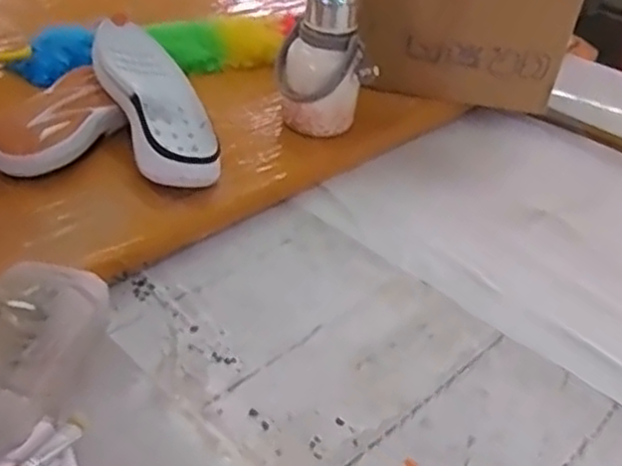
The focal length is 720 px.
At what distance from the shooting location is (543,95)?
1.105 m

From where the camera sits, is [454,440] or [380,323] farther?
[380,323]

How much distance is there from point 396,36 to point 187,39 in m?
0.318

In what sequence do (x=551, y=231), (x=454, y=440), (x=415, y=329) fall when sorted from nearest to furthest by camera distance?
(x=454, y=440)
(x=415, y=329)
(x=551, y=231)

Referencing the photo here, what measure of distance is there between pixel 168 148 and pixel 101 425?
0.372 m

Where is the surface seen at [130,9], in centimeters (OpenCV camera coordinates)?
(-45.0, -56.0, 181.5)

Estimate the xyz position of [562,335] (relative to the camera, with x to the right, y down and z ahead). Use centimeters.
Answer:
(27.0, 11.0, 76.8)

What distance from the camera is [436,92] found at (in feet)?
3.617

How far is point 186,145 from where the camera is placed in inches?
33.49

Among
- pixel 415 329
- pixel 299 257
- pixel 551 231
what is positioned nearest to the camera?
pixel 415 329

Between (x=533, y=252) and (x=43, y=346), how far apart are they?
585 mm

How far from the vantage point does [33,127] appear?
0.816m

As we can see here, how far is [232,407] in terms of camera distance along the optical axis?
0.637 meters

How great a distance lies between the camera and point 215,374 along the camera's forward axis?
666 mm

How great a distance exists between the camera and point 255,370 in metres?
0.677

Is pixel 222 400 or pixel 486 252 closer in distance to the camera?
pixel 222 400

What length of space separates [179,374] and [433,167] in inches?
19.63

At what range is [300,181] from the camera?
0.913m

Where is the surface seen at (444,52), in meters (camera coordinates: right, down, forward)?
(0.198, -0.269, 1.066)

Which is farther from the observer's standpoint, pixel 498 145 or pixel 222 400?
pixel 498 145

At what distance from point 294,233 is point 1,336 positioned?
0.348 m

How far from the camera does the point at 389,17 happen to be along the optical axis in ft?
3.468

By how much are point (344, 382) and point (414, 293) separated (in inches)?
6.28
